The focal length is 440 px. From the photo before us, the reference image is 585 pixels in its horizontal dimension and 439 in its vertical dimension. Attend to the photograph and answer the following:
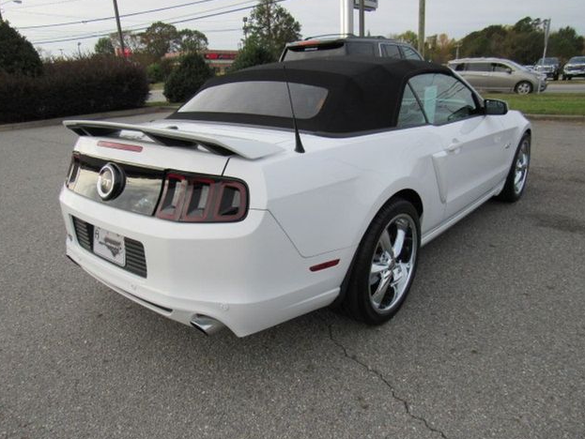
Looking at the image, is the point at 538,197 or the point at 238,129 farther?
the point at 538,197

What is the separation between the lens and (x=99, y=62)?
1659 centimetres

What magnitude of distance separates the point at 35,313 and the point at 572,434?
3.04 m

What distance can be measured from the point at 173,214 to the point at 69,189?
3.39 ft

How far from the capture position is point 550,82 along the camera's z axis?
3047 centimetres

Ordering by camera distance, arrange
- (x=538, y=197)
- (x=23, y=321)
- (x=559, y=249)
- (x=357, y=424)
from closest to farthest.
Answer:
(x=357, y=424), (x=23, y=321), (x=559, y=249), (x=538, y=197)

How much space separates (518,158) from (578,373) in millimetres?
2968

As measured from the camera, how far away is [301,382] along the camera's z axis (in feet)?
7.31

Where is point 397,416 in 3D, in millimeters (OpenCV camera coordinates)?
(469, 881, 1988)

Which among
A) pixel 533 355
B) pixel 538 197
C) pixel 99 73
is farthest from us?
pixel 99 73

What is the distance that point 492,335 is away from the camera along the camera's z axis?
2.52 metres

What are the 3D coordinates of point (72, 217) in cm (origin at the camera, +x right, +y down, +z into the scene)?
(-126, -1, 255)

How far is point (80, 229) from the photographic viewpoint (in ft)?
8.25

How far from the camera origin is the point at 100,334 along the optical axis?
2.66 m

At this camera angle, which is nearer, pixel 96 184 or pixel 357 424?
pixel 357 424

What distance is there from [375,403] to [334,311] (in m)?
0.63

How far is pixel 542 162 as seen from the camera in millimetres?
6557

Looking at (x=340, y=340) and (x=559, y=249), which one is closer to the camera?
(x=340, y=340)

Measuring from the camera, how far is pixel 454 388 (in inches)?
83.9

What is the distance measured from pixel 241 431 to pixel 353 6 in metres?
15.3

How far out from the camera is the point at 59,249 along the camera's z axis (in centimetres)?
394

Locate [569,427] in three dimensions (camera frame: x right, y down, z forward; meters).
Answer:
(1.17, 0.88, 1.88)

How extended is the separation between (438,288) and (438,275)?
0.68 ft
